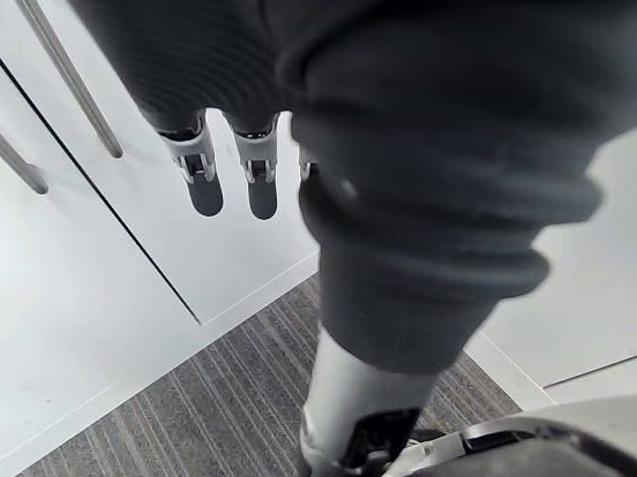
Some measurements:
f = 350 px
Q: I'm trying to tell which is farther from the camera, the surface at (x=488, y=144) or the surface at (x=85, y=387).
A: Comparing how far the surface at (x=488, y=144) and the surface at (x=85, y=387) are from the camera, the farther is the surface at (x=85, y=387).
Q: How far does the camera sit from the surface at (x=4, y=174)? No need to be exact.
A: The surface at (x=4, y=174) is at a depth of 0.38m.
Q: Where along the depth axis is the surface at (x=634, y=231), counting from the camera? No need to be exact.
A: In this image, the depth of the surface at (x=634, y=231) is roughly 0.31m.
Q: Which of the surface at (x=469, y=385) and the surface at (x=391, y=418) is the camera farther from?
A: Depth comparison of the surface at (x=469, y=385) and the surface at (x=391, y=418): the farther is the surface at (x=469, y=385).
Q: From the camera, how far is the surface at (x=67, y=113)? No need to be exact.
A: The image puts the surface at (x=67, y=113) at a depth of 0.39m.
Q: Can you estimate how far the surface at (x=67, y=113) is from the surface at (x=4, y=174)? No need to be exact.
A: distance from the surface at (x=4, y=174) to the surface at (x=67, y=113) is roughly 0.10m
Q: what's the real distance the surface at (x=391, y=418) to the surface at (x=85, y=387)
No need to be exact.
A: The 3D distance between the surface at (x=391, y=418) and the surface at (x=85, y=387) comes to 0.77m.
